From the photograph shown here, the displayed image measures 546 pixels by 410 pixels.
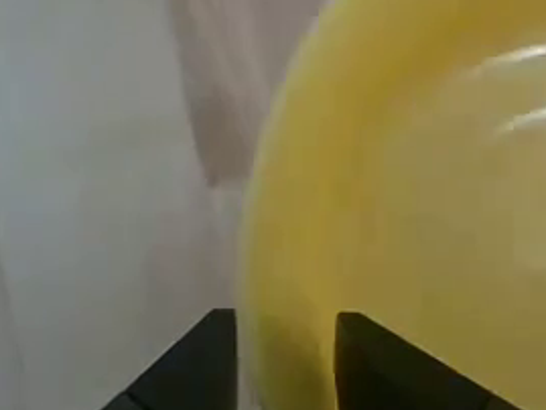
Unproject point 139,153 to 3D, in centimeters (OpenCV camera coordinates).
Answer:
(-2.8, -1.1, 13.6)

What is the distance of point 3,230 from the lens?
132 mm

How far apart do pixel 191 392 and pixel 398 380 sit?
0.082 feet

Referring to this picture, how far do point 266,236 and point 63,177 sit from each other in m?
0.059

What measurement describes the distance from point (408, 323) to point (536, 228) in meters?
0.030

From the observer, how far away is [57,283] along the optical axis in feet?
0.431

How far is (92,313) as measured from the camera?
13.1cm

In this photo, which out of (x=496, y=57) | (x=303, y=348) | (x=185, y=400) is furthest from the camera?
(x=496, y=57)

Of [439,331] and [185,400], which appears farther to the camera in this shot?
[439,331]

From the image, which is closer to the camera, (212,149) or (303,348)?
(303,348)

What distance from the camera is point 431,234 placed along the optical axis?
0.403 ft

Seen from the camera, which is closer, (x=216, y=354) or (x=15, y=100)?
(x=216, y=354)

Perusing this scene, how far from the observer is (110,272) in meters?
0.132

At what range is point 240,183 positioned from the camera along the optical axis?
0.137 m

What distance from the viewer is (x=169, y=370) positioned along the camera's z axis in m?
0.080

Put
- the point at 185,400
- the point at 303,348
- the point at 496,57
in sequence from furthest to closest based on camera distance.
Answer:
the point at 496,57 → the point at 303,348 → the point at 185,400

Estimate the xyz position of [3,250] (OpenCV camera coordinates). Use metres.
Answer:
(-0.056, 0.009, 0.132)

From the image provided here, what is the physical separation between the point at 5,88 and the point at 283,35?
2.38 inches

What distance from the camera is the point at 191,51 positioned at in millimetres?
140

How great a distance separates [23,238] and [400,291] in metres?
0.076

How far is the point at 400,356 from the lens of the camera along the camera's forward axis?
0.088 meters

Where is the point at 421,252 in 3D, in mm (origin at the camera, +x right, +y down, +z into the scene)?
(27, 9, 123)

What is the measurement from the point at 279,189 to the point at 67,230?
0.189 feet
